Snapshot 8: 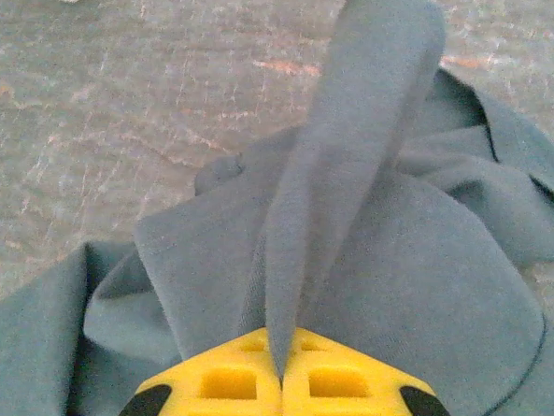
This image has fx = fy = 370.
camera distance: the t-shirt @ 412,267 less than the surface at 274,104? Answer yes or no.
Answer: yes
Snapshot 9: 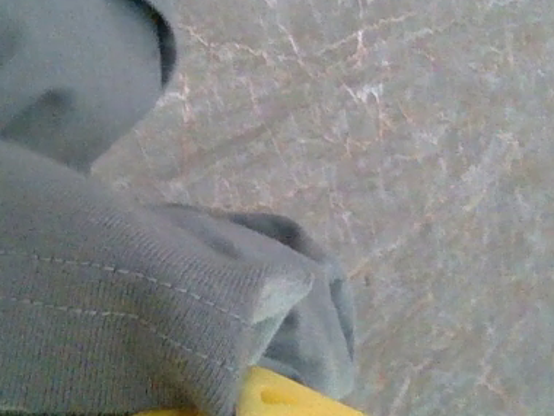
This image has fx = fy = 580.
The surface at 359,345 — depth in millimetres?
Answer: 322 millimeters
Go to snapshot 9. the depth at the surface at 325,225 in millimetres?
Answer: 295 millimeters
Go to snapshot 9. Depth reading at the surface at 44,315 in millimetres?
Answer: 76 millimeters
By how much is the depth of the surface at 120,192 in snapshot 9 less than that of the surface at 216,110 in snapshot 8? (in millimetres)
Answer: 67 millimeters
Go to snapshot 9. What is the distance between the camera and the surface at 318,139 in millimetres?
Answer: 288 millimeters
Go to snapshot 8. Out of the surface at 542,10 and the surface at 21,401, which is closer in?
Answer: the surface at 21,401
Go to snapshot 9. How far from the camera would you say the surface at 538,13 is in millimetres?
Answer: 484 millimeters
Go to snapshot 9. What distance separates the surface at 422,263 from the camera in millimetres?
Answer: 366 millimeters
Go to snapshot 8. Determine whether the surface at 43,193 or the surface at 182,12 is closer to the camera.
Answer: the surface at 43,193
